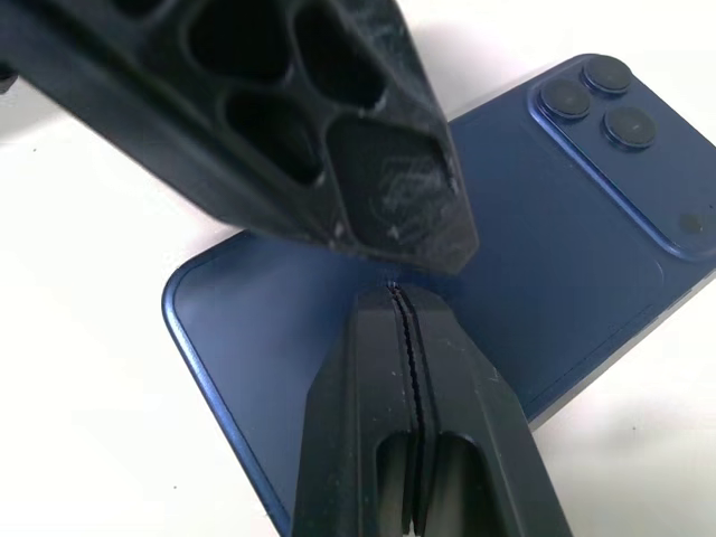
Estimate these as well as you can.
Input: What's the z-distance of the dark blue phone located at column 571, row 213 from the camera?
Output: ~0.113 metres
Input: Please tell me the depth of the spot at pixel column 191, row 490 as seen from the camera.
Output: ~0.096 metres
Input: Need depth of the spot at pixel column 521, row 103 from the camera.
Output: ~0.129 metres
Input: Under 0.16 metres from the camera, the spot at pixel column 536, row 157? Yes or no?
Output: yes
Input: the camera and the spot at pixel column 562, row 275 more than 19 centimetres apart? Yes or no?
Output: no
